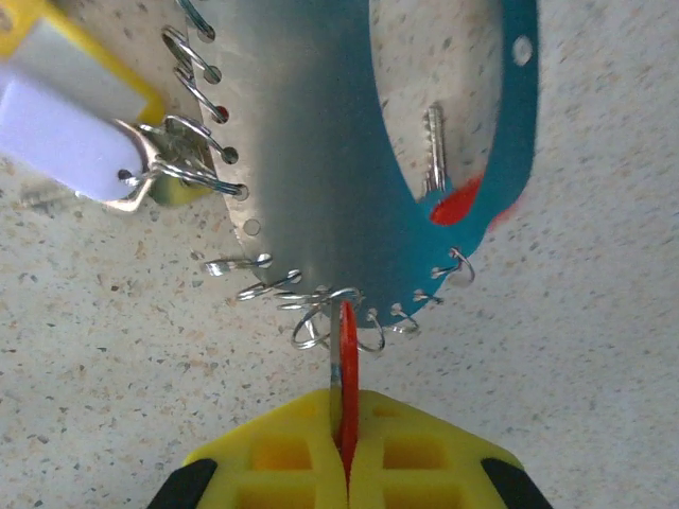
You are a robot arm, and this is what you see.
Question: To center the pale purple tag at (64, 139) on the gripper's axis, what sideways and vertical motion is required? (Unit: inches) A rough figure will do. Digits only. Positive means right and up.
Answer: -3, 2

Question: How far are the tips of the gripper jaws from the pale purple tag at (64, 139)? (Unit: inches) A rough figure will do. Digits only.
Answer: 4

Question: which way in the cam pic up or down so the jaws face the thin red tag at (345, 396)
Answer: up

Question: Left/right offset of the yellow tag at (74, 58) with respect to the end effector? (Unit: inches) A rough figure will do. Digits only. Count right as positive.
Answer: -3

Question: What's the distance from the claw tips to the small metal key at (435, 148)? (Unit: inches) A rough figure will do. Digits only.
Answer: 4

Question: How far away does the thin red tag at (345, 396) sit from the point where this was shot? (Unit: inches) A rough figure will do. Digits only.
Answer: 3

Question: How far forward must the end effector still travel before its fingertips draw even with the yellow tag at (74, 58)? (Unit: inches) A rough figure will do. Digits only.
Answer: 2

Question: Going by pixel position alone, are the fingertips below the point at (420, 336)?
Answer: yes

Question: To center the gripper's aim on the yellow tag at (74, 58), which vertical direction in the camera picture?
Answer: up

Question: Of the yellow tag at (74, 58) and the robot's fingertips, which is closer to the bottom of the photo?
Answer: the robot's fingertips

